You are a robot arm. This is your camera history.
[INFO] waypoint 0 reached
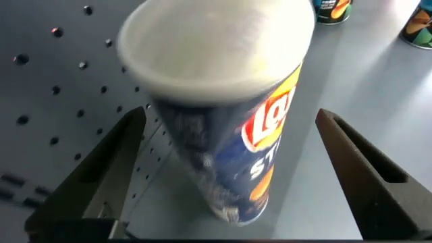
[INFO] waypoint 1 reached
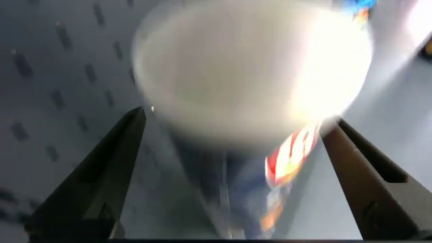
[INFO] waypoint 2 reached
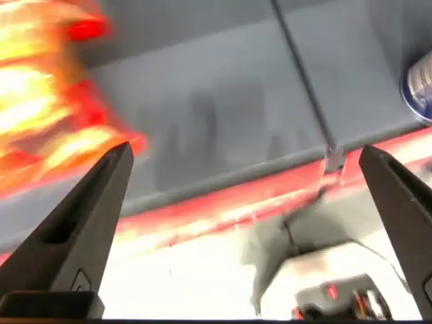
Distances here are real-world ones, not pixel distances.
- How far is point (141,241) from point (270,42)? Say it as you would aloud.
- Nine inches.
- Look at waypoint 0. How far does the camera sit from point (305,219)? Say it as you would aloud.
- Nine inches.
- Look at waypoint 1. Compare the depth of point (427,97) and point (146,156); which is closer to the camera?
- Point (146,156).
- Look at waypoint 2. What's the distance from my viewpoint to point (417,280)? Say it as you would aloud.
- Three inches.
